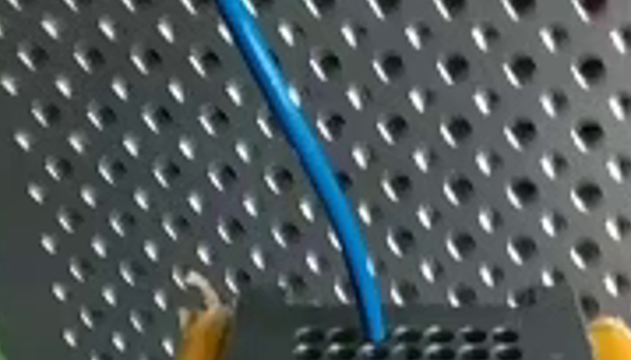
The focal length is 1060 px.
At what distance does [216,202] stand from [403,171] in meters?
0.068

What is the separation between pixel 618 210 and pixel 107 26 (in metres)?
0.173

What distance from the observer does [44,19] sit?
352mm

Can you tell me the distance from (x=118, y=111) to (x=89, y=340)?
0.099 metres

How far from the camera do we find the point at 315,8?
325mm

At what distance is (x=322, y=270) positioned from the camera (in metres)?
0.367

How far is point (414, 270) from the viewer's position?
1.162 feet

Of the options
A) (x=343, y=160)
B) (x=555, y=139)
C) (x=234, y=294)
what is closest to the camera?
(x=555, y=139)

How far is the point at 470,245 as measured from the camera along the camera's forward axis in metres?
0.348

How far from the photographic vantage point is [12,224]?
15.52 inches

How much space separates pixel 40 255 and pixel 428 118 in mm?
159

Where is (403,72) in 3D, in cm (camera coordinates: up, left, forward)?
(3.3, -2.7, 32.4)

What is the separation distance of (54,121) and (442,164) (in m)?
0.135

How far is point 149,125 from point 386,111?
0.268 ft

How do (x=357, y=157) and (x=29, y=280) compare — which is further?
(x=29, y=280)

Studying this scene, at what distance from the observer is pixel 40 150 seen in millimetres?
375

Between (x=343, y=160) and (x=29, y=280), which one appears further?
(x=29, y=280)

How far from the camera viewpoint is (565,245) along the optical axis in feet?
1.097

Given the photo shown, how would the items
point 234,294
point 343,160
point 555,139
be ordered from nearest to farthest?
point 555,139
point 343,160
point 234,294

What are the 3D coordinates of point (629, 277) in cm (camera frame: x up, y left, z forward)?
(-3.1, -10.0, 33.3)

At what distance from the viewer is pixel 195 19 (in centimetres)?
33.6

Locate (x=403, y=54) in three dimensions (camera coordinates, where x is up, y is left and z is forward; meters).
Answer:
(0.038, -0.027, 0.322)

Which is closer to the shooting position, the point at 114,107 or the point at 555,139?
the point at 555,139
